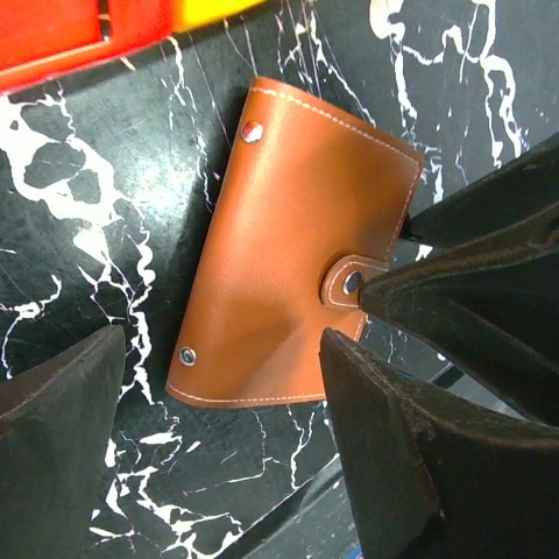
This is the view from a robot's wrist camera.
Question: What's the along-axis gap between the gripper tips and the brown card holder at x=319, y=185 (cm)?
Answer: ~3.7 cm

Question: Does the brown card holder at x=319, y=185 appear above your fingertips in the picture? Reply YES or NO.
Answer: YES

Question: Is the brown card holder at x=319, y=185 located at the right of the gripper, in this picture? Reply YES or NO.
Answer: YES

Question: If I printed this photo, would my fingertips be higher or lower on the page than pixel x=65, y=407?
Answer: higher

